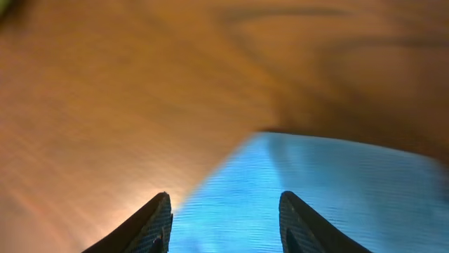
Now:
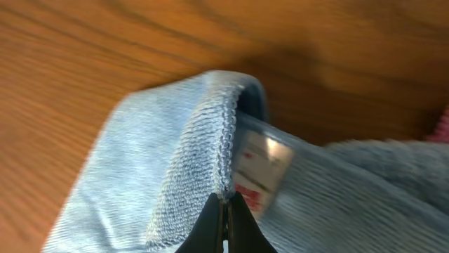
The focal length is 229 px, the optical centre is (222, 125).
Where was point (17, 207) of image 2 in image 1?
[76, 217]
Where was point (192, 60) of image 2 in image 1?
[313, 114]
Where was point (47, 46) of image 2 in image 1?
[157, 67]
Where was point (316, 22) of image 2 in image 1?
[420, 110]
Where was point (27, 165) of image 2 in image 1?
[101, 175]
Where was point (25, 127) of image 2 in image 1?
[108, 137]
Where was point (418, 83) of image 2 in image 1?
out of view
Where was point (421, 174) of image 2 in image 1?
out of view
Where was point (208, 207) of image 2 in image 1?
on the gripper
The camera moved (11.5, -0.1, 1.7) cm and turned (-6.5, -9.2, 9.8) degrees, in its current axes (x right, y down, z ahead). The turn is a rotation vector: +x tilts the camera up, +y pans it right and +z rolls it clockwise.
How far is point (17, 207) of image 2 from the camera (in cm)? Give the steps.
In image 1: (76, 217)
Lens distortion: small
Without the rotation = (76, 217) rotated by (6.5, 9.2, -9.8) degrees = (141, 200)
Shift in x = 141 − 17 = 124 px
Pixels from centre = 141 − 222 = -81 px
Depth = (focal length × move right − pixels from centre × move ahead) ÷ shift = (229 × 11.5 − (-81) × 1.7) ÷ 124 = (2633.5 − (-137.7)) ÷ 124 = 2771.2 ÷ 124 = 22.3 cm
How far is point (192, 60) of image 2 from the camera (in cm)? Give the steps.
In image 1: (313, 114)
Lens distortion: small
Without the rotation = (313, 114) rotated by (6.5, 9.2, -9.8) degrees = (355, 65)
Shift in x = 355 − 192 = 163 px
Pixels from centre = 355 − 222 = 133 px
Depth = (focal length × move right − pixels from centre × move ahead) ÷ shift = (229 × 11.5 − 133 × 1.7) ÷ 163 = (2633.5 − 226.1) ÷ 163 = 2407.4 ÷ 163 = 14.8 cm
